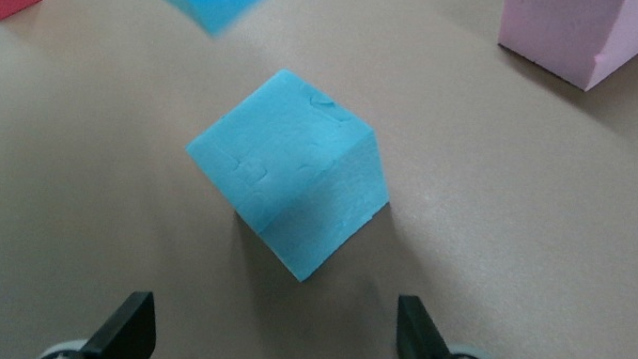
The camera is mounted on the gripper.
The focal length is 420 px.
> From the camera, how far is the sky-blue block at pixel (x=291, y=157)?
16.5 centimeters
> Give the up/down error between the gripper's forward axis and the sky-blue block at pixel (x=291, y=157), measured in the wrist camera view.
5.8 centimeters up
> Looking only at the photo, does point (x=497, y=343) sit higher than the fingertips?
no
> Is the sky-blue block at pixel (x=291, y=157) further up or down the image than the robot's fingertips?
up
